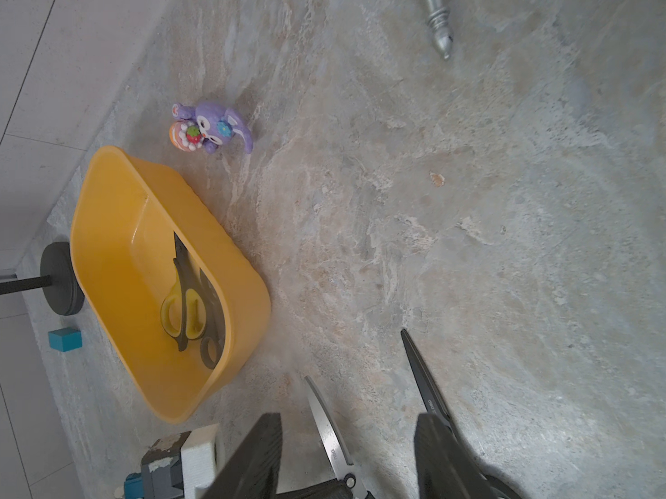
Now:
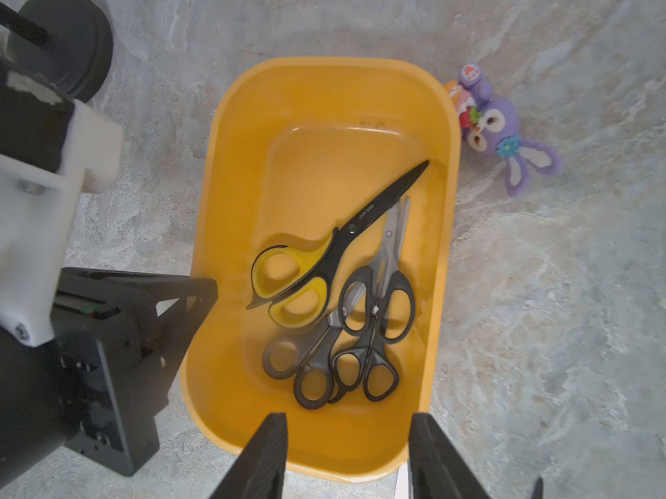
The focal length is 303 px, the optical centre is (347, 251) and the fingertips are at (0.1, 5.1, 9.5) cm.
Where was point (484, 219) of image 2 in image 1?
[260, 178]
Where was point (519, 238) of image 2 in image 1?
[284, 171]
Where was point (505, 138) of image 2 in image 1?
[217, 125]
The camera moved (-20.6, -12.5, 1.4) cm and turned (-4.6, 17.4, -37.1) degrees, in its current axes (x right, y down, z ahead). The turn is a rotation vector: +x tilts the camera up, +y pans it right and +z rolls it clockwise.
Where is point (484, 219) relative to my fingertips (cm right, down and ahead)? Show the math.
Same point in image 1: (260, 178)
Lens distortion: small
Corrected for the turn = (260, 178) rotated by (4.6, -17.4, 37.1) degrees = (234, 68)
Parallax in x = 234 - 484 = -250 px
Pixels from centre = 234 - 347 = -113 px
Depth = (focal length * move right - pixels from centre * move ahead) / parallax = (303 * (-20.6) - (-113) * 1.4) / (-250) = (-6241.8 - (-158.2)) / (-250) = -6083.6 / (-250) = 24.3 cm
Right of the camera: about 11.0 cm
Down from the camera: about -2.4 cm
Offset = (right, down, depth) - fingertips = (11.0, -2.4, 24.3) - (0.1, 5.1, 9.5) = (10.9, -7.5, 14.8) cm
Is that point where the fingertips would close? no
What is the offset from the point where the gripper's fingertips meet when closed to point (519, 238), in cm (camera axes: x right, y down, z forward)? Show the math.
Same point in image 1: (284, 171)
Lens distortion: small
Corrected for the turn = (284, 171) rotated by (4.6, -17.4, 37.1) degrees = (262, 82)
Parallax in x = 262 - 519 = -257 px
Pixels from centre = 262 - 347 = -85 px
Depth = (focal length * move right - pixels from centre * move ahead) / parallax = (303 * (-20.6) - (-85) * 1.4) / (-257) = (-6241.8 - (-119)) / (-257) = -6122.8 / (-257) = 23.8 cm
Right of the camera = (x - centre x) * depth / focal length = (519 - 347) * 23.8 / 303 = 13.5 cm
Down from the camera = (y - centre y) * depth / focal length = (238 - 251) * 23.8 / 303 = -1.0 cm
Offset = (right, down, depth) - fingertips = (13.5, -1.0, 23.8) - (0.1, 5.1, 9.5) = (13.4, -6.1, 14.3) cm
Is that point where the fingertips would close? no
